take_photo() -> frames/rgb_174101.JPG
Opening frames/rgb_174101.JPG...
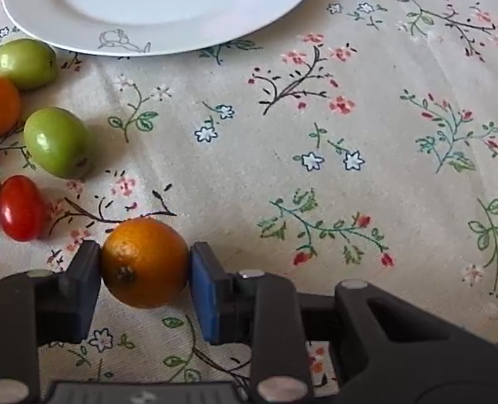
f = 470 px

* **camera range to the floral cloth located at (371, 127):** 21.3 centimetres
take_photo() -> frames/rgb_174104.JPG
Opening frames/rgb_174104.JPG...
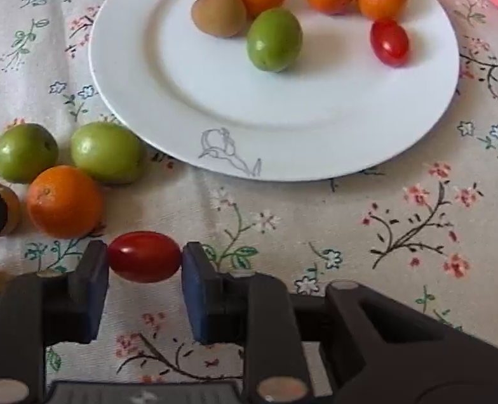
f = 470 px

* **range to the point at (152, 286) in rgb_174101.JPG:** 13.3 centimetres
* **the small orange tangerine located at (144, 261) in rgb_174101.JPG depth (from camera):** 13.2 centimetres
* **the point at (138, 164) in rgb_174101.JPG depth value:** 19.9 centimetres
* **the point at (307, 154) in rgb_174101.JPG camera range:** 20.6 centimetres
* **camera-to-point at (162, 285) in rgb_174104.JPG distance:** 18.9 centimetres
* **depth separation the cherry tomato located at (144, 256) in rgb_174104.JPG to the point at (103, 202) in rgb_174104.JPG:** 7.6 centimetres
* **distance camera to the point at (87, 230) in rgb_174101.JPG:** 18.7 centimetres
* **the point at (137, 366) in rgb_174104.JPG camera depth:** 17.5 centimetres
